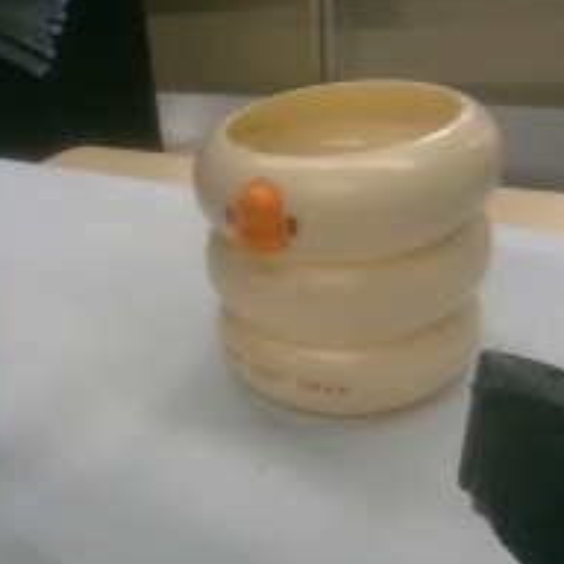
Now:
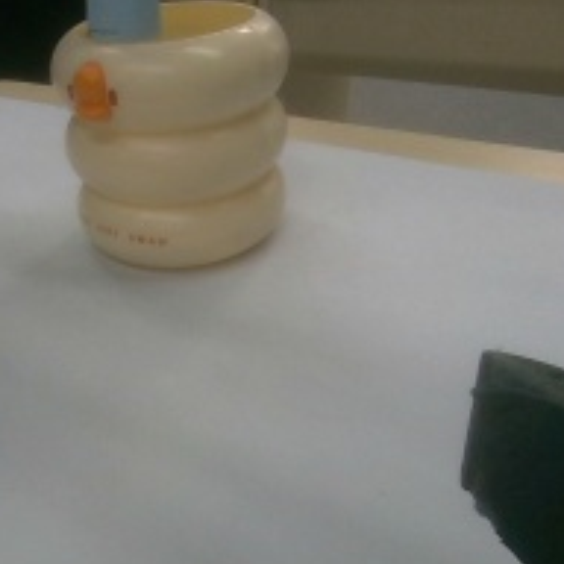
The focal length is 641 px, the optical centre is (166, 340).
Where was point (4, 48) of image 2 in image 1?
[71, 105]
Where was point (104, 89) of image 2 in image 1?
[280, 216]
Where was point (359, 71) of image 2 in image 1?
hidden
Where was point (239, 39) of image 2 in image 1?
[445, 149]
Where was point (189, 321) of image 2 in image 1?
[380, 495]
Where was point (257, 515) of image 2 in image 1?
out of view
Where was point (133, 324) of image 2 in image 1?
[307, 498]
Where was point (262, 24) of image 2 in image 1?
[467, 122]
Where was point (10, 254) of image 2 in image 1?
[133, 386]
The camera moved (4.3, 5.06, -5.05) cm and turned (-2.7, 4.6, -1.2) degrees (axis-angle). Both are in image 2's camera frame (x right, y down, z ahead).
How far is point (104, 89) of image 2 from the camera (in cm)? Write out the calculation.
Match in image 1: (280, 216)
Lens distortion: small
With the camera's turn undone = (280, 216) rotated by (2.7, -4.6, 1.2) degrees = (231, 188)
Disparity in x = 231 − 104 = 127 px
Pixels from centre = 231 − 166 = 65 px
Depth = (focal length × move right − pixels from centre × move ahead) / disparity = (641 × 4.3 − 65 × (-5.05)) / 127 = (2756.3 − (-328.25)) / 127 = 3084.55 / 127 = 24.3 cm
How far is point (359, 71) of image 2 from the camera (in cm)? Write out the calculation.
Match in image 1: hidden, so can't triangulate
Depth by eye ≈ 163.0 cm
